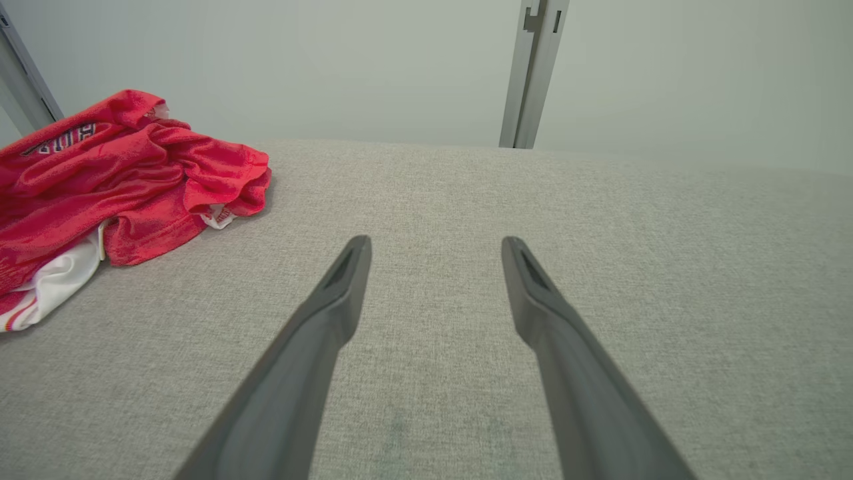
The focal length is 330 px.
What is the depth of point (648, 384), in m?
0.173
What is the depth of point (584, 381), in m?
0.062
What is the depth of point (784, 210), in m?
0.310
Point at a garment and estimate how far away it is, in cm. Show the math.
Location: (114, 187)
Edges: (70, 117), (143, 262)
Apparent span = √((143 − 70)² + (262 − 117)²) = 162 px
Physical span ≈ 11.0 cm
Distance = focal length × physical span ÷ apparent span = 330 × 11.0 ÷ 162 = 22.4 cm
